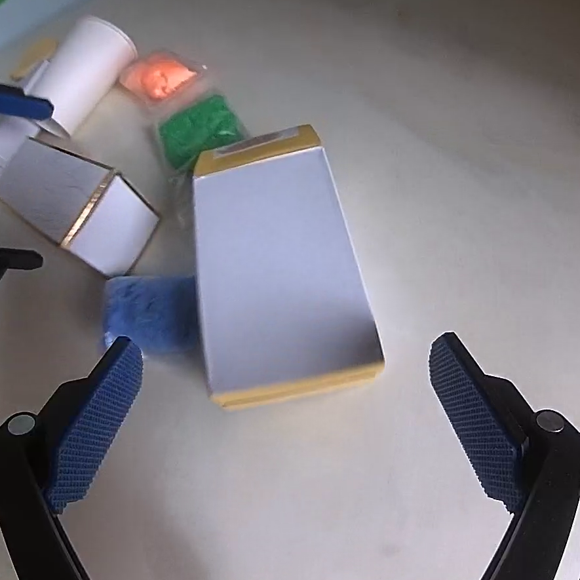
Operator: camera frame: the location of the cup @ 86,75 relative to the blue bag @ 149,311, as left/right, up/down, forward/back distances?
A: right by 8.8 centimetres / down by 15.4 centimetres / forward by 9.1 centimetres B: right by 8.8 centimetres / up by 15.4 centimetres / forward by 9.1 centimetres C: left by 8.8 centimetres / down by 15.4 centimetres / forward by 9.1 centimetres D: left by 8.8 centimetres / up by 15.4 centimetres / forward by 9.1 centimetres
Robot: D
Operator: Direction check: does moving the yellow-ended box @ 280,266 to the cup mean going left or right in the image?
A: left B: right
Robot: A
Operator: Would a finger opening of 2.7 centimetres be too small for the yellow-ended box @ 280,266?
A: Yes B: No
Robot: A
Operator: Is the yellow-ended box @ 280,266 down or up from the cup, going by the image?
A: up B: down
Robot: B
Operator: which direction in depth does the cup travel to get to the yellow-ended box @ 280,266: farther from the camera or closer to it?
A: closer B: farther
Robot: A
